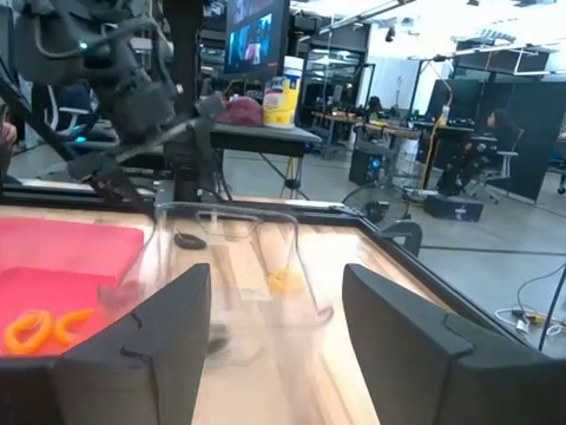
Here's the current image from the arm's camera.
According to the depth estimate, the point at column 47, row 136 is 0.64 m from the camera.
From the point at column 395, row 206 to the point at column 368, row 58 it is 3.03 m.
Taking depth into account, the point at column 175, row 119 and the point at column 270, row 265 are 0.28 m apart.
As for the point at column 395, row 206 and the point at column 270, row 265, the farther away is the point at column 395, row 206.
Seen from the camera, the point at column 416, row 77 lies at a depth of 5.12 m.
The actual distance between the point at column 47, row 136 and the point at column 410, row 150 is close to 4.49 m.
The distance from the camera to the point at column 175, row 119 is 0.42 m.
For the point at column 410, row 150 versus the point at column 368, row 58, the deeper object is the point at column 368, row 58.
